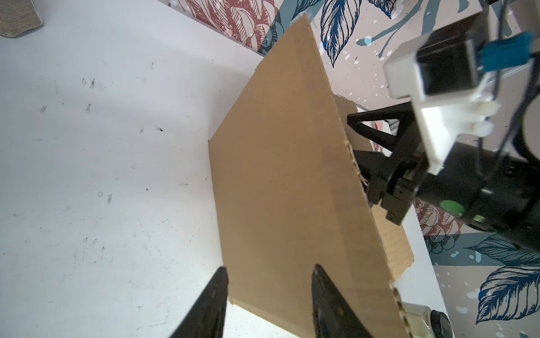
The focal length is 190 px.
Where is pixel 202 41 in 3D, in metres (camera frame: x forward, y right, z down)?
(0.394, -0.137, -0.238)

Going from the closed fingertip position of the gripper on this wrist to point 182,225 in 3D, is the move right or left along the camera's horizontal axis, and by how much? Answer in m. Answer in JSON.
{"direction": "left", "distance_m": 0.119}

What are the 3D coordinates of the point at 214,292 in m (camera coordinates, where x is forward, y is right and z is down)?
(0.075, -0.021, 0.047)

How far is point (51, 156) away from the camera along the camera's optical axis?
0.706 feet

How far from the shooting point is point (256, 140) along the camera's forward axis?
20.3cm

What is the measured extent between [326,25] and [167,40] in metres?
0.373

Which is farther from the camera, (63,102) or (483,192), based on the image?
(63,102)

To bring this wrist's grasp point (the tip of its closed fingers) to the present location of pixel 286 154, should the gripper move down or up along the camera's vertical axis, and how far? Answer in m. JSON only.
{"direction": "up", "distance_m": 0.059}

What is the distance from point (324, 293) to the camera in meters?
0.074

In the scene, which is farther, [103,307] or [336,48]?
[336,48]

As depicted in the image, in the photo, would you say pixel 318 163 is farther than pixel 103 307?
No

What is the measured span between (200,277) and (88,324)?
11.1 cm

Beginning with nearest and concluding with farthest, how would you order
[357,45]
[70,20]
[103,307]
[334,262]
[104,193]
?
[334,262]
[103,307]
[104,193]
[70,20]
[357,45]

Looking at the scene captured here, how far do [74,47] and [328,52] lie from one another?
0.535m

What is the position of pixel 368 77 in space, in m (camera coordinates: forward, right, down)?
(0.623, 0.328, -0.267)

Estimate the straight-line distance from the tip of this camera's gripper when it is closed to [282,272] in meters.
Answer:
0.082

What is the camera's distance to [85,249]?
0.206 m

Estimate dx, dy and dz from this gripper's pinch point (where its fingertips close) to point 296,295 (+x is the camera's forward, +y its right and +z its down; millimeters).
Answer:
(57, 23, 47)

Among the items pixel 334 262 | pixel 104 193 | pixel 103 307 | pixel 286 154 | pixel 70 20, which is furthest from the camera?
pixel 70 20

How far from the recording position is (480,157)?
0.151 metres

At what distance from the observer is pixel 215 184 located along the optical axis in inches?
11.56

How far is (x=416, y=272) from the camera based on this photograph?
0.530 meters

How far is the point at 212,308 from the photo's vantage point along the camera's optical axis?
0.070 m

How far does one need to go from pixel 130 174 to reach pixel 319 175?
24.6 centimetres

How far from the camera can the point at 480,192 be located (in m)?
0.145

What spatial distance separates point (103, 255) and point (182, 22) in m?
0.399

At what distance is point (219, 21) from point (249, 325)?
1.841 feet
